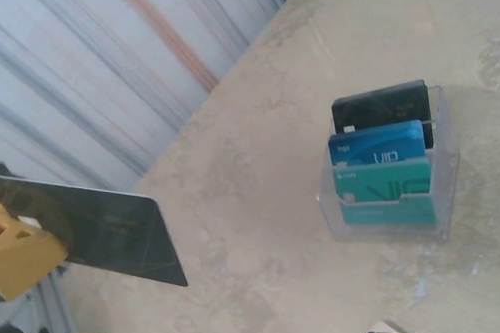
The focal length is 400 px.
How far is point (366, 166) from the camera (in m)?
0.348
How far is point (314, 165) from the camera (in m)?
0.466
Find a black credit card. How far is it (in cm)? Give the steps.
Location: (402, 102)
Edge pixels: (335, 126), (430, 113)
Span in pixels = √((430 - 335)² + (126 - 113)²) = 96 px
Real span ≈ 8.8 cm
Depth = focal length · real span / span in pixels = 400 · 8.8 / 96 = 36.7 cm
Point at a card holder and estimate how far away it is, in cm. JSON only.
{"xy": [389, 202], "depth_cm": 32.7}
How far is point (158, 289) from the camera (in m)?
0.520
